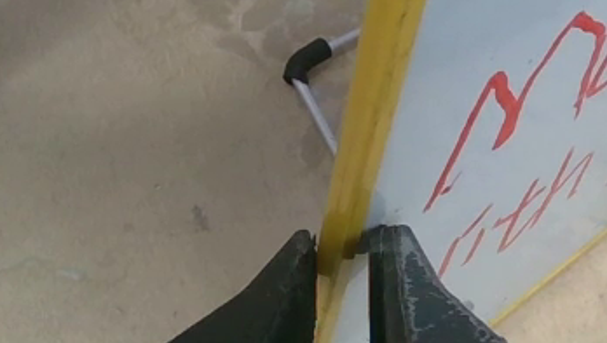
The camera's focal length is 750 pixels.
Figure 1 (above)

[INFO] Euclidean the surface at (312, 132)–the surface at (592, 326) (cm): 17.7
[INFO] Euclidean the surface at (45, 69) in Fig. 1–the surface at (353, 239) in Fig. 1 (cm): 20.9
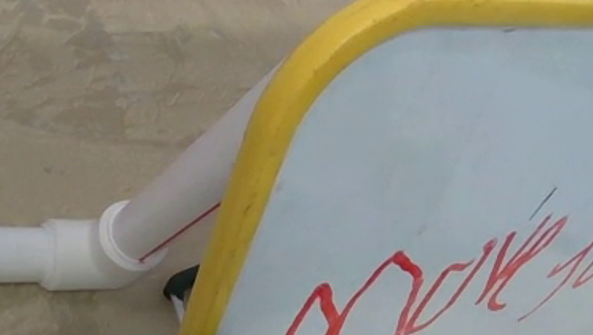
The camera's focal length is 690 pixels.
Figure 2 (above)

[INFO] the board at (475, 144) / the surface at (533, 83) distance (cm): 1.6
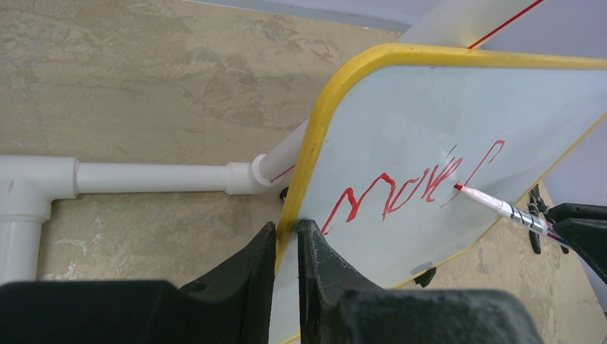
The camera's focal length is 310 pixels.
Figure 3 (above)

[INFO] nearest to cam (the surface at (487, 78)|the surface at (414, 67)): surface at (414, 67)
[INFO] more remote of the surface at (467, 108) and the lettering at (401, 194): lettering at (401, 194)
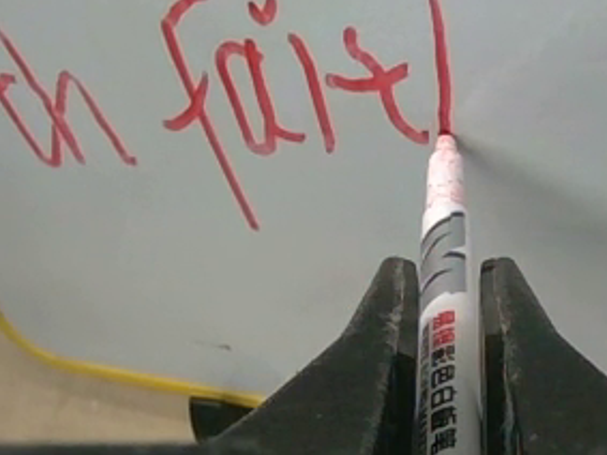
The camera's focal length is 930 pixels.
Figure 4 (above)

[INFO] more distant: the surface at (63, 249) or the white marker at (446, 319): surface at (63, 249)
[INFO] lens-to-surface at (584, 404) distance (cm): 8.5
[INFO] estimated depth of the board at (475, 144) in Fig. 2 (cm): 15.0
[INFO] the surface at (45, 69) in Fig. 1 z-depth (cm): 30.5
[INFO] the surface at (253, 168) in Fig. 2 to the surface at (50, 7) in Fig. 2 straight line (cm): 31.5
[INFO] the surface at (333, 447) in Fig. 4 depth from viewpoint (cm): 7.7
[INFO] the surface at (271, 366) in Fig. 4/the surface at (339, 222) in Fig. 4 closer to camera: surface at (339, 222) in Fig. 4
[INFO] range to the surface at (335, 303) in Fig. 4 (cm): 27.6
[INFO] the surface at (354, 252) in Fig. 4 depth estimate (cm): 25.5
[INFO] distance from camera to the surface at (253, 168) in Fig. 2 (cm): 11.4
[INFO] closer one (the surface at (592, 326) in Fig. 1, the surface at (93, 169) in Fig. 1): surface at (93, 169) in Fig. 1
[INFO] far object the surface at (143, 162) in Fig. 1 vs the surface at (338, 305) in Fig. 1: surface at (143, 162) in Fig. 1
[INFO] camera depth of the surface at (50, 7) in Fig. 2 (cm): 38.6
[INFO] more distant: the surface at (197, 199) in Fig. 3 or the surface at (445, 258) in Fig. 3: surface at (445, 258) in Fig. 3
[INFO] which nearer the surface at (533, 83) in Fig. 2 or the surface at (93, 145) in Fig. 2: surface at (533, 83) in Fig. 2
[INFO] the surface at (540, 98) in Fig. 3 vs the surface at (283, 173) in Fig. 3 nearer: surface at (540, 98) in Fig. 3
